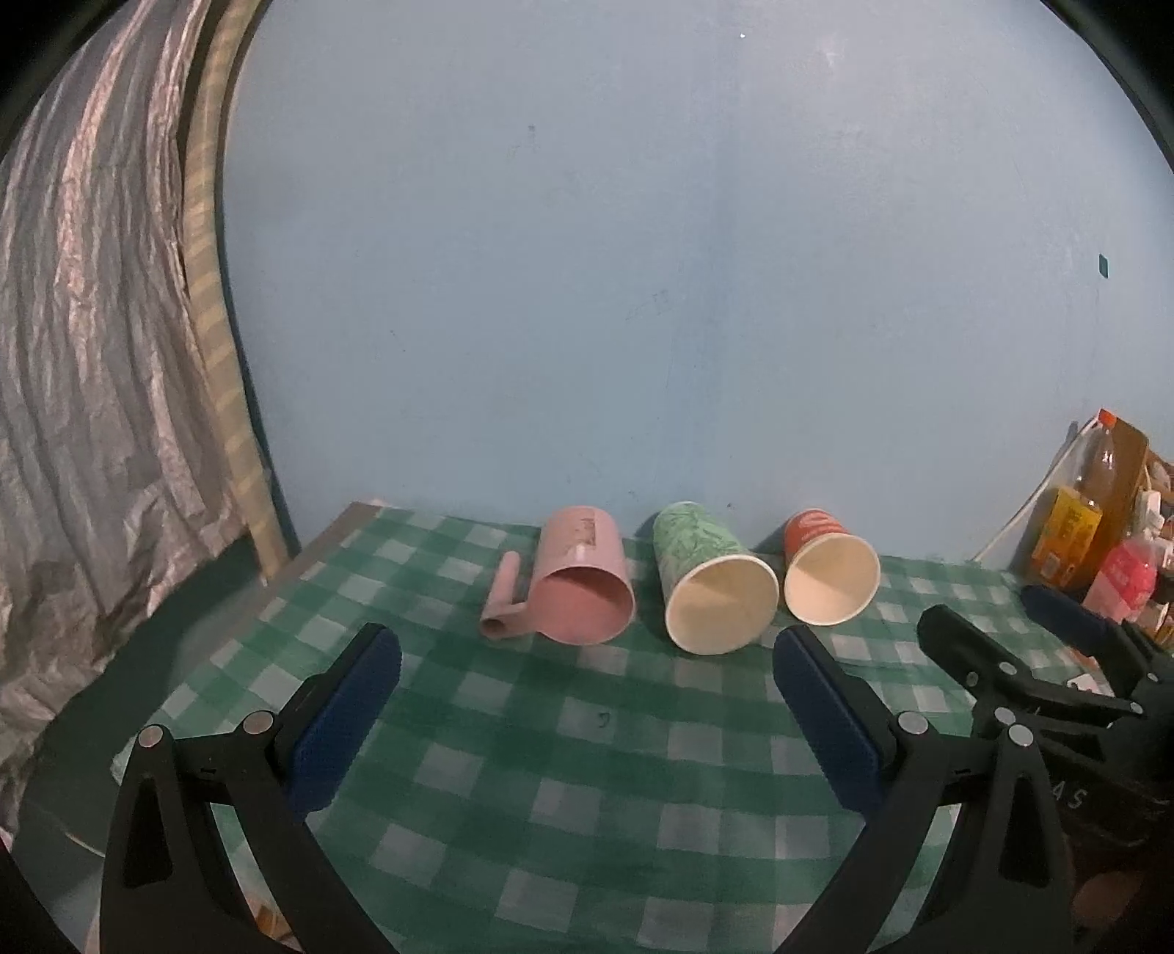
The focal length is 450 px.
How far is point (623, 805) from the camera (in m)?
0.204
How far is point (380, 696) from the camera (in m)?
0.090
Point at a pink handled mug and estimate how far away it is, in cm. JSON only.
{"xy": [582, 588], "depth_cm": 34.6}
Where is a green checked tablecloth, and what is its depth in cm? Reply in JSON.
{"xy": [588, 793], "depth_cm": 21.0}
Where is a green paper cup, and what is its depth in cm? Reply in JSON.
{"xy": [712, 580], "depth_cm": 35.2}
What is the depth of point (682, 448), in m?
0.414
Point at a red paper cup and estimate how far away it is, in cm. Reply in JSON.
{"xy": [825, 575], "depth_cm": 38.5}
